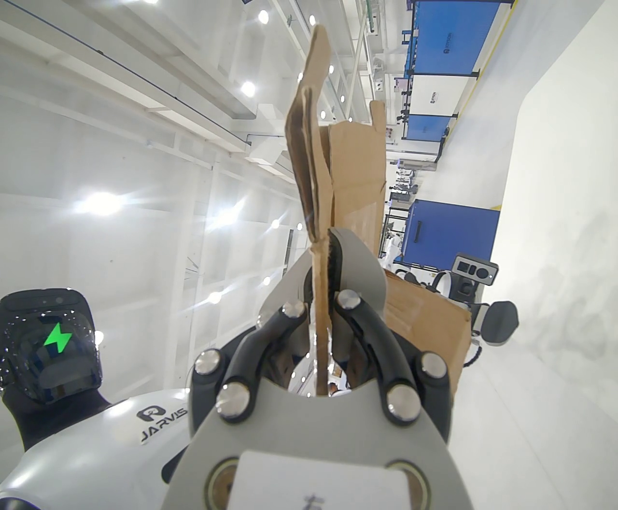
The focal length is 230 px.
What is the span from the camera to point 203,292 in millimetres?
4332

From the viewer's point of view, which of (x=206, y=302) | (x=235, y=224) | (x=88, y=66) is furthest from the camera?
(x=235, y=224)

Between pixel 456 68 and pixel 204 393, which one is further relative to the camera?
pixel 456 68

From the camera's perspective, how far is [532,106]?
58.0cm

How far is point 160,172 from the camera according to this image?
345.6 centimetres

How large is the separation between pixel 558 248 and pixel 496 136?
3.197m

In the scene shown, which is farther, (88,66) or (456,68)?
(456,68)

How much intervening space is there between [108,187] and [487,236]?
4143mm

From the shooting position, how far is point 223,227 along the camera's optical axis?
14.955ft

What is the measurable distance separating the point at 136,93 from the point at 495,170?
441.6 cm

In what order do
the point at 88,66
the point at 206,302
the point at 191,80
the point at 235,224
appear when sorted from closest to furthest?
the point at 88,66
the point at 191,80
the point at 206,302
the point at 235,224

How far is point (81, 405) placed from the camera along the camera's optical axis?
1.094ft

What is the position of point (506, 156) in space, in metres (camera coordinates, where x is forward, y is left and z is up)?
(2.354, -1.940, 0.893)

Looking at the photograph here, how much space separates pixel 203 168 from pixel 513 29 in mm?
4836

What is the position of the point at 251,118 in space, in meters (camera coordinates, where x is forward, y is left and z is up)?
(4.715, 1.356, 2.577)

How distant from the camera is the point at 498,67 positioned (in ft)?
10.023

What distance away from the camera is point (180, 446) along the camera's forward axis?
0.904ft

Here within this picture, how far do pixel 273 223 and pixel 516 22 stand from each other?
5.273m

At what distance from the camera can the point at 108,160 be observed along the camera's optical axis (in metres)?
2.859

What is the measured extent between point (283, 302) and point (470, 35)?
486.6 centimetres

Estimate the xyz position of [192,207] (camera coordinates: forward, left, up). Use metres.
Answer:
(3.974, 2.172, 0.617)

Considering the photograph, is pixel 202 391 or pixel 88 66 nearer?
pixel 202 391

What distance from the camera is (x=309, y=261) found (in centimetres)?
10.7
